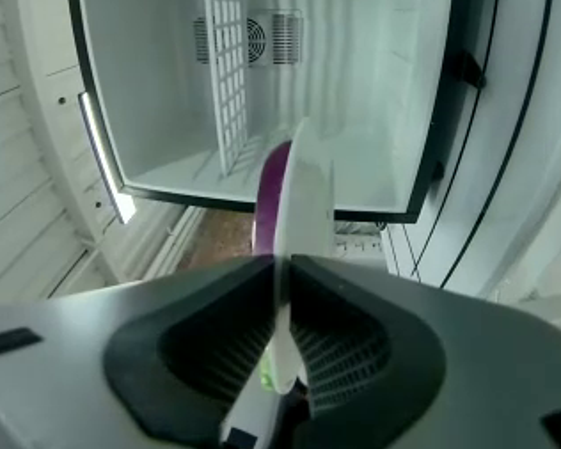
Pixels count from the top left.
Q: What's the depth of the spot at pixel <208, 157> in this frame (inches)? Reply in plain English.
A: From the lens, the spot at pixel <208, 157> is about 17.1 in away.
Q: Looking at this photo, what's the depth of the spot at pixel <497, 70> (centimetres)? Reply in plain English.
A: The spot at pixel <497, 70> is at a depth of 18.3 cm.
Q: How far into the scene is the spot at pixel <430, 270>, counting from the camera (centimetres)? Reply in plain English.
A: The distance from the camera to the spot at pixel <430, 270> is 38.0 cm.
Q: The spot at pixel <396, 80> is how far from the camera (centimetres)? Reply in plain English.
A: The spot at pixel <396, 80> is at a depth of 33.6 cm.
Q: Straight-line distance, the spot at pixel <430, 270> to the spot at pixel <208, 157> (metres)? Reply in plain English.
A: A string stretched from the spot at pixel <430, 270> to the spot at pixel <208, 157> would measure 0.390 m.
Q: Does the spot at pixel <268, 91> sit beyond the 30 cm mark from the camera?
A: yes
